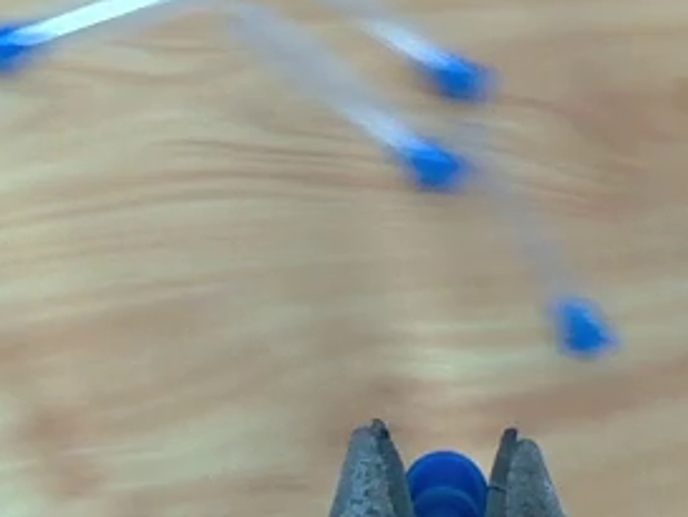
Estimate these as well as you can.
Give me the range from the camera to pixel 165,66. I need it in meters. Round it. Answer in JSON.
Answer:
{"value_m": 0.34}
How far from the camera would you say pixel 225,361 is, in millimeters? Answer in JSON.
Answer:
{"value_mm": 313}
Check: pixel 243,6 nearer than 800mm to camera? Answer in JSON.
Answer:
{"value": true}
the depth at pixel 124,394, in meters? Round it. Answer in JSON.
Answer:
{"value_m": 0.30}
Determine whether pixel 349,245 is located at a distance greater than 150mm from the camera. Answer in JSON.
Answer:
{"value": true}
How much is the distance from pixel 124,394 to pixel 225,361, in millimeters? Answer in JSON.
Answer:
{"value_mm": 29}
